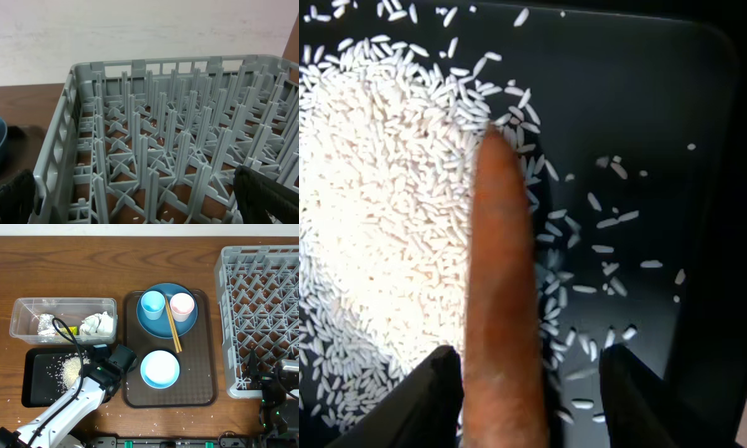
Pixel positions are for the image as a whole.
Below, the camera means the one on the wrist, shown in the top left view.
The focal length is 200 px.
The z-distance from the camera to the rack at column 182, row 124 is 15.7 inches.
In camera coordinates, the spot at column 57, row 163 has a depth of 9.0 inches.
Looking through the camera, the spot at column 245, row 209 is about 3.6 inches away.
